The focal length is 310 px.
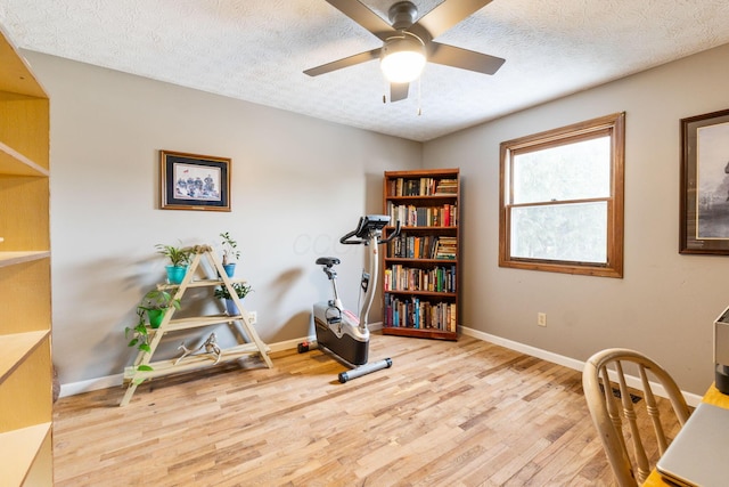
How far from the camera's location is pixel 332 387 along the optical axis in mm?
2320

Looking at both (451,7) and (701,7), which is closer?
(451,7)

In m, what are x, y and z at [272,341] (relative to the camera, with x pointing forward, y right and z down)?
(2.99, -0.87, 0.93)

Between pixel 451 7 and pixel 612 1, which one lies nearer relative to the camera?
pixel 451 7

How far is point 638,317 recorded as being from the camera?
7.55ft

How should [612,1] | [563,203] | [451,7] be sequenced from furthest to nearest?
[563,203]
[612,1]
[451,7]

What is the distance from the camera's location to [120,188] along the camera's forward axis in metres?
2.31

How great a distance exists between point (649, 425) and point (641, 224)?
4.36 ft

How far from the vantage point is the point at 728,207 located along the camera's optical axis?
1906 millimetres

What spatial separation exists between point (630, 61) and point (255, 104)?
2.89 meters

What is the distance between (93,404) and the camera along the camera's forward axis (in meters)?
2.06

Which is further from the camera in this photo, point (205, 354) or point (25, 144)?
point (205, 354)

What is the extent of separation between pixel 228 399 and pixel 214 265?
0.95m

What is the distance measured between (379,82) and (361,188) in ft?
4.15

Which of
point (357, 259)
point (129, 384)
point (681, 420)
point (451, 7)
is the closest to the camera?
point (681, 420)

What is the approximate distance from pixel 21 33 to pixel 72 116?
48 centimetres

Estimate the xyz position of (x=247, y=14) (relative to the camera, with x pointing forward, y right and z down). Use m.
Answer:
(1.71, -0.64, -1.25)

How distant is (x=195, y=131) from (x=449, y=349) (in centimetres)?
301

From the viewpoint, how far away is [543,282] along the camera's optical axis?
285 cm

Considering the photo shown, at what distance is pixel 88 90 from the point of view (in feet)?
7.25

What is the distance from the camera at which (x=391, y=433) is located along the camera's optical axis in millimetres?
1787

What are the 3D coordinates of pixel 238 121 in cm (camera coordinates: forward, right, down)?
(278, -112, -108)

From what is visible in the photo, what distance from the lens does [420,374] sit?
2.53m
